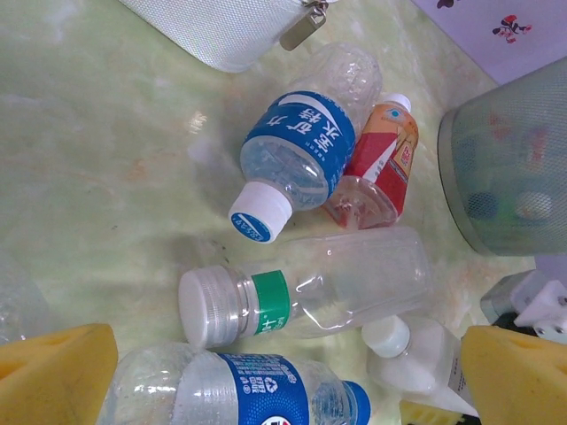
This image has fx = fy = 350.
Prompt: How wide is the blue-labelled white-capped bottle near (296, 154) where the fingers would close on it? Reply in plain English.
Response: 2.3 inches or so.

